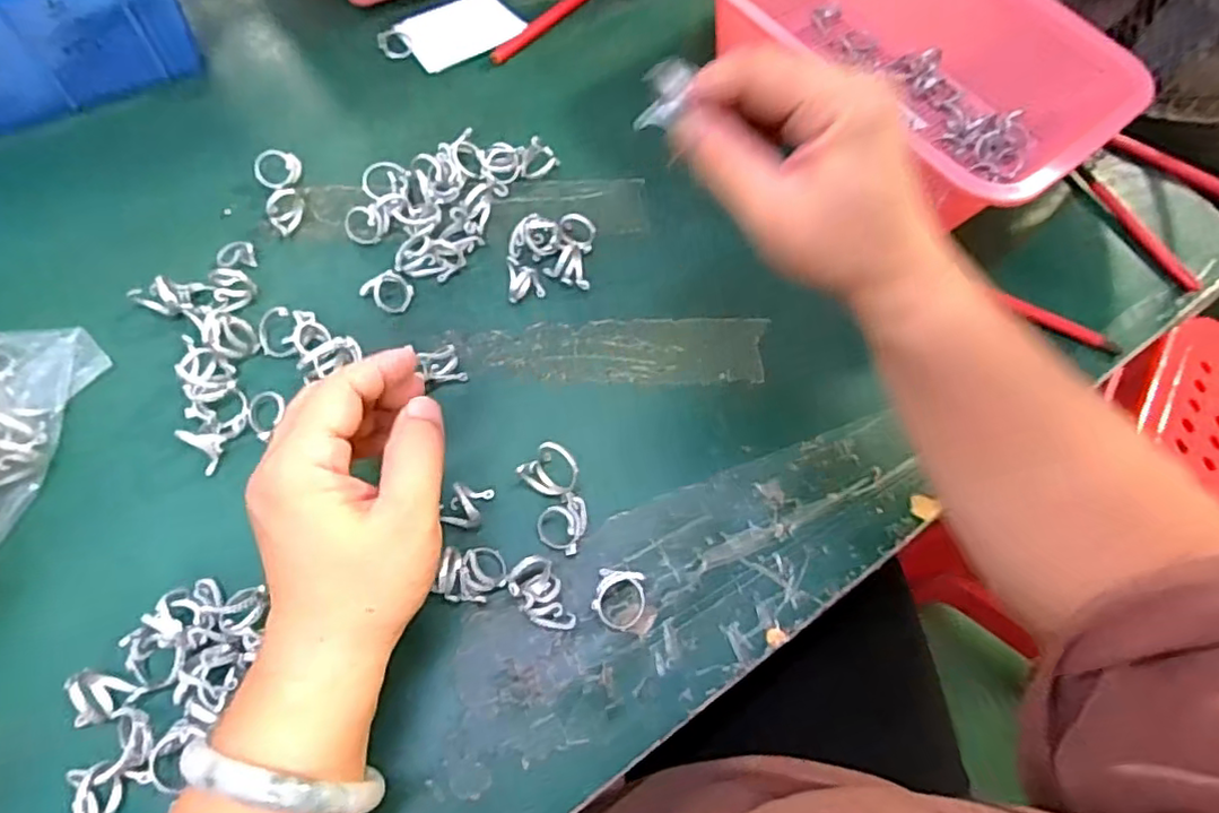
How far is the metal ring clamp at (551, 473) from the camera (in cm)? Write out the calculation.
Endpoints: (537, 448), (576, 489)
Real size ≈ 2.8 cm
Apparent size = √((576 − 537)² + (489 − 448)²) = 57 px
Focal length ≈ 670 px
Distance from the camera = focal length × real size ÷ apparent size = 670 × 2.8 ÷ 57 = 32.9 cm
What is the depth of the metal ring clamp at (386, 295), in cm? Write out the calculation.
Endpoints: (364, 282), (406, 311)
Real size ≈ 2.8 cm
Apparent size = √((406 − 364)² + (311 − 282)²) = 51 px
Distance from the camera = focal length × real size ÷ apparent size = 670 × 2.8 ÷ 51 = 36.8 cm
